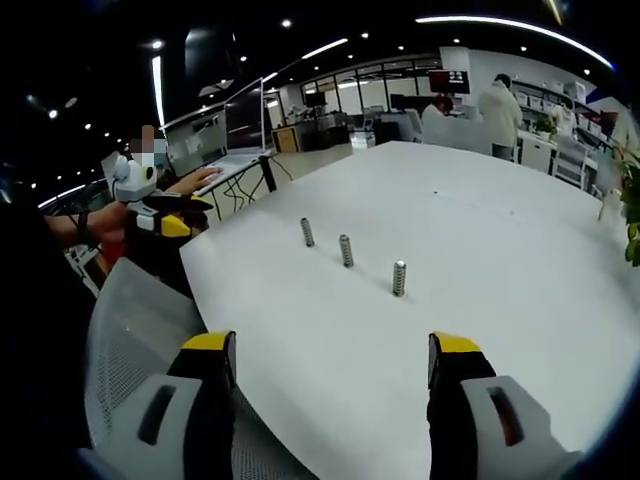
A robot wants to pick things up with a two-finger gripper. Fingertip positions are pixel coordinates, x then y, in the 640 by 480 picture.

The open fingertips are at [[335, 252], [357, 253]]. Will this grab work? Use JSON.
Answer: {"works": true}

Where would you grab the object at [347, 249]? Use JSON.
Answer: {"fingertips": [[332, 252], [360, 252]]}

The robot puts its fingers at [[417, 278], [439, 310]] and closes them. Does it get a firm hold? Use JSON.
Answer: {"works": false, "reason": "misses"}

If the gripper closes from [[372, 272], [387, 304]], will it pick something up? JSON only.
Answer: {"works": false, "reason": "misses"}

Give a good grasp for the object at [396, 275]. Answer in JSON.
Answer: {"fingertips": [[376, 277], [420, 282]]}

